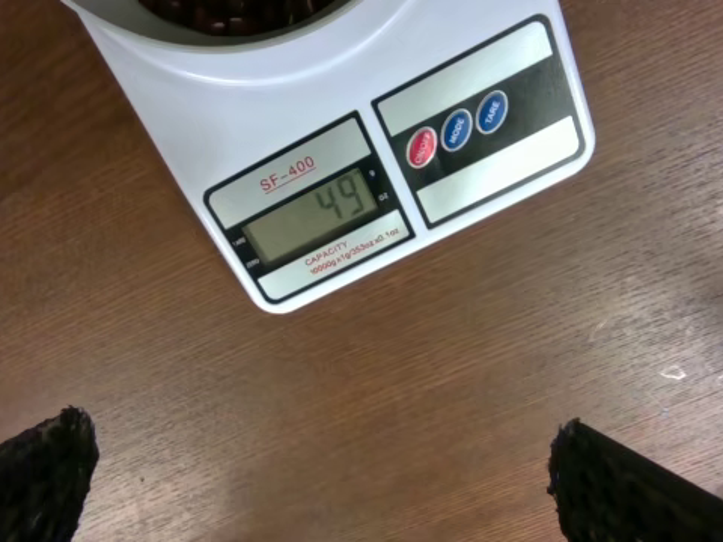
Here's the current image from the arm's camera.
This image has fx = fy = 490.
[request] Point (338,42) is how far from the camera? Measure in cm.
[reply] 16.2 centimeters.
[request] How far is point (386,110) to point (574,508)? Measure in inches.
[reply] 5.5 inches.
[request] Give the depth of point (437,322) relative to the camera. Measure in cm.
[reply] 23.0 centimeters.
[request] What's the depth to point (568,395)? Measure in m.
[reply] 0.243 meters.
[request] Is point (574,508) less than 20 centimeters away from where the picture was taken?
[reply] Yes.
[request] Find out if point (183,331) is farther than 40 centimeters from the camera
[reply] No.
